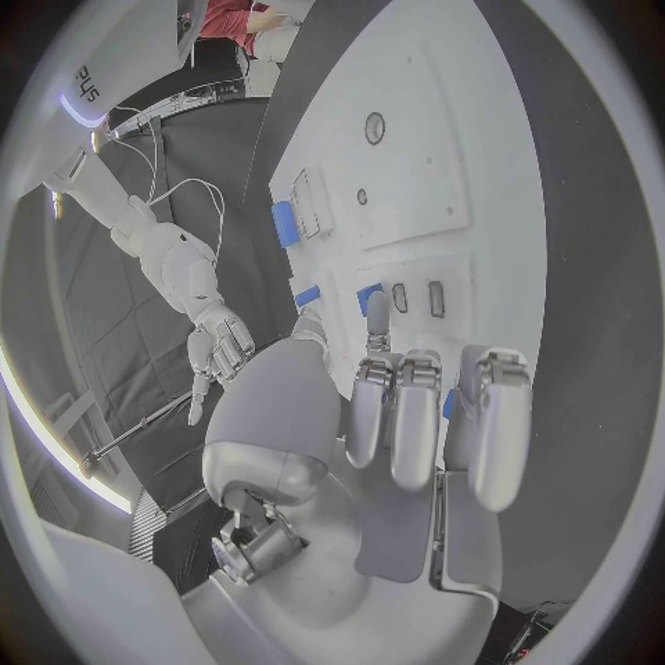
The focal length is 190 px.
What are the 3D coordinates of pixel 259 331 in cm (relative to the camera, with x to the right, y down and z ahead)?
(-40.2, -0.3, 97.7)

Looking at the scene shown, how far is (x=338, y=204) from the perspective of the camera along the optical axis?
0.194 meters

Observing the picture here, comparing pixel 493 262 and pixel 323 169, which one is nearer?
pixel 493 262

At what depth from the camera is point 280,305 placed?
56.4 centimetres

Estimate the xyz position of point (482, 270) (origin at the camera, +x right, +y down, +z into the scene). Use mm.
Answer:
(100, -33, 100)

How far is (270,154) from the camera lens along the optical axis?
0.962ft

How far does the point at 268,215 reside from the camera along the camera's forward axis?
40.4cm

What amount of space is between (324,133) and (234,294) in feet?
2.832

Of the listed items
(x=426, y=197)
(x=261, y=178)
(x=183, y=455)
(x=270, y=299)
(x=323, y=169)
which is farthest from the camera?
(x=183, y=455)

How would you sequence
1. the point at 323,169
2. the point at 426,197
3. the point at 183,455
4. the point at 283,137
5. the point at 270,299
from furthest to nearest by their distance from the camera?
the point at 183,455 → the point at 270,299 → the point at 283,137 → the point at 323,169 → the point at 426,197

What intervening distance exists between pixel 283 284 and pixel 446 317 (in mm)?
417

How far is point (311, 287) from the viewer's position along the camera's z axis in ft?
0.967

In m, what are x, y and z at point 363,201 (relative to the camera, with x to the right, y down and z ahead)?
(0.027, -0.095, 0.155)

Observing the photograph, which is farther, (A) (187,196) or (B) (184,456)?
(B) (184,456)

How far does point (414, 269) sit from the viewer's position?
0.139 metres

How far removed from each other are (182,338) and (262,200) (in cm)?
83.8

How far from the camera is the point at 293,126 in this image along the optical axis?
21.4 cm

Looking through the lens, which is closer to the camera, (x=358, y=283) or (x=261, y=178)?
(x=358, y=283)

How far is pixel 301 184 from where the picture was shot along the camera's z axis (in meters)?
0.204

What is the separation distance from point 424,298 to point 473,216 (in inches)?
2.49

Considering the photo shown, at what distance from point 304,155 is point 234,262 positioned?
776 millimetres

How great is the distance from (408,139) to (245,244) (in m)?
0.900

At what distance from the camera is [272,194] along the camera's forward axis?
328mm
